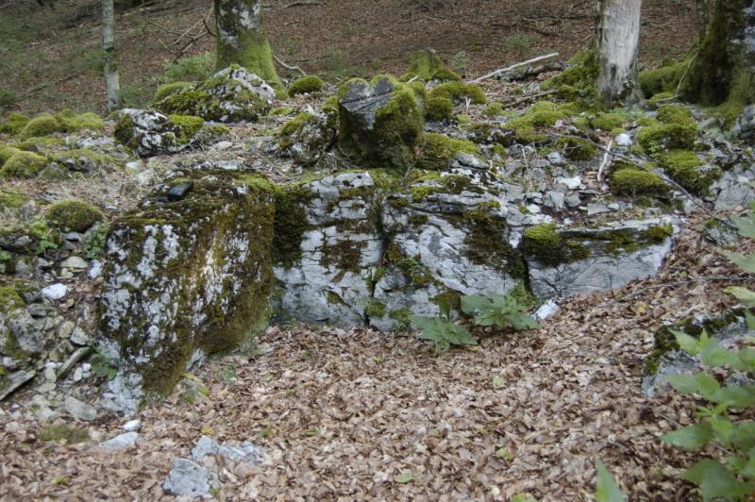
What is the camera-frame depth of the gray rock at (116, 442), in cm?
393.6
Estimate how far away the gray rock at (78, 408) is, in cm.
418.8
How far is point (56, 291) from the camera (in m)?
4.805
